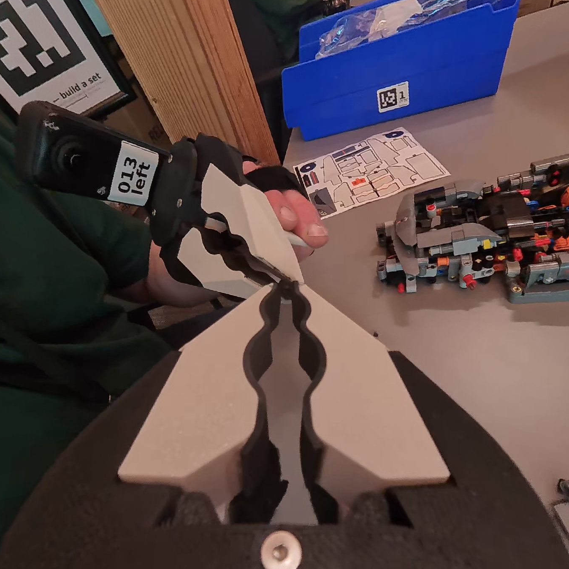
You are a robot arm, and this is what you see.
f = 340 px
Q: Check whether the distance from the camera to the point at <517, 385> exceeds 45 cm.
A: no
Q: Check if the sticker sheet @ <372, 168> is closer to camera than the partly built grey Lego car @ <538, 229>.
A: no
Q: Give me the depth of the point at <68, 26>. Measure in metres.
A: approximately 0.685 m
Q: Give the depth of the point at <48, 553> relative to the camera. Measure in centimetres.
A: approximately 4.8 cm
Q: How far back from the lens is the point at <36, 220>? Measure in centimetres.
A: approximately 31.8 cm
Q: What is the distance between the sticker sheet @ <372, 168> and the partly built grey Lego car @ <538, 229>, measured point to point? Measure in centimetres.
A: approximately 23.4 cm
